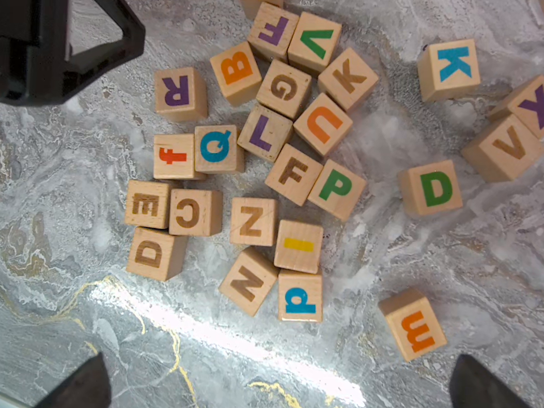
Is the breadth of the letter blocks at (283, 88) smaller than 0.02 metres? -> No.
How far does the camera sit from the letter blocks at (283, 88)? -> Around 24 centimetres.
